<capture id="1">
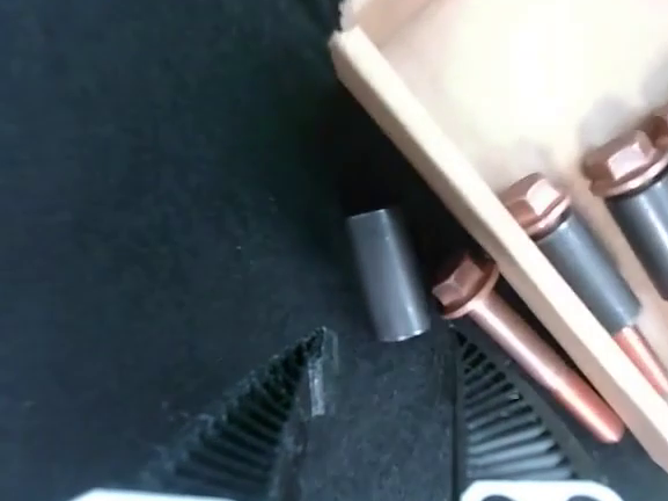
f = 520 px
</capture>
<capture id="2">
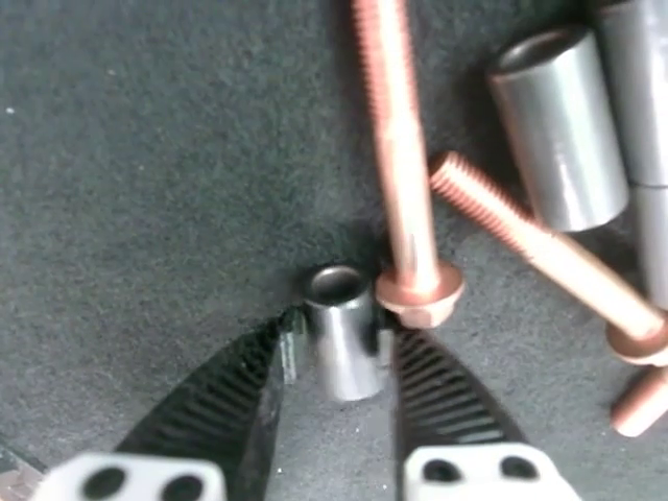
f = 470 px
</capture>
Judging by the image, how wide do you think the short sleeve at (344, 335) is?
2.0 centimeters.

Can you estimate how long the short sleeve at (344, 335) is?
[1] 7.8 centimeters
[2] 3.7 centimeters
[2]

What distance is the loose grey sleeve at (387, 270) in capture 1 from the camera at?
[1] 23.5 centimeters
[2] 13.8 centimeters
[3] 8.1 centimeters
[2]

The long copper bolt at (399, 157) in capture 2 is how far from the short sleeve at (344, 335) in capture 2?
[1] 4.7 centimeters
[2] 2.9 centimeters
[1]

